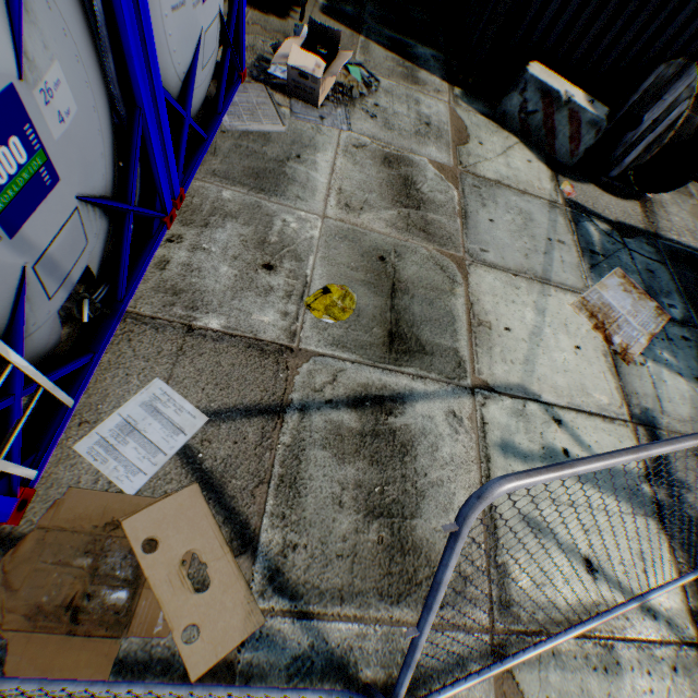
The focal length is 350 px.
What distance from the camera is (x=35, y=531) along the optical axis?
2.27m

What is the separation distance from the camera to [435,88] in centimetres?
677

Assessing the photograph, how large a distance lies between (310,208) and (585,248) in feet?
14.6

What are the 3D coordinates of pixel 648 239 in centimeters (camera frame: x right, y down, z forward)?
(541, -198, 631)

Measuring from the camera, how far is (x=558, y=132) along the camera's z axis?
21.2 ft

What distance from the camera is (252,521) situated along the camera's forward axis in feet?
8.60

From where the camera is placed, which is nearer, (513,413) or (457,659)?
(457,659)

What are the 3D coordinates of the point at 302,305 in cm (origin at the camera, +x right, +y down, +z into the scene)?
(-48, -45, 363)

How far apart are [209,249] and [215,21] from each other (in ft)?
7.73

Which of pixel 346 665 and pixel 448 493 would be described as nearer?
pixel 346 665

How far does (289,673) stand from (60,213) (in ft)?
10.5

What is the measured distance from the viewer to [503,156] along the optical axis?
6.26 meters

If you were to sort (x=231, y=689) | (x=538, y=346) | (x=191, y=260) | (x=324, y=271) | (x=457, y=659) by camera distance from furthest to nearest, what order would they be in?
1. (x=538, y=346)
2. (x=324, y=271)
3. (x=191, y=260)
4. (x=457, y=659)
5. (x=231, y=689)

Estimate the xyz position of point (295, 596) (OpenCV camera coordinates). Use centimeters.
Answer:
(-38, 176, 248)

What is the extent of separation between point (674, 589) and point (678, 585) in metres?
0.06

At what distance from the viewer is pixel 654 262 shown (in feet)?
19.7

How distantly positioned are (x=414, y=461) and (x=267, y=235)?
9.42 feet

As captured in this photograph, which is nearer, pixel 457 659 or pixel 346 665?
pixel 346 665

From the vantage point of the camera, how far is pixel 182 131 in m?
3.55

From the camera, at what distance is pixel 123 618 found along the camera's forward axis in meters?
2.19

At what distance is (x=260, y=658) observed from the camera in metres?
2.28

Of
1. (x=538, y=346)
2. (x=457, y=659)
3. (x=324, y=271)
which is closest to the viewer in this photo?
(x=457, y=659)

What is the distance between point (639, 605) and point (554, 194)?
19.4 feet
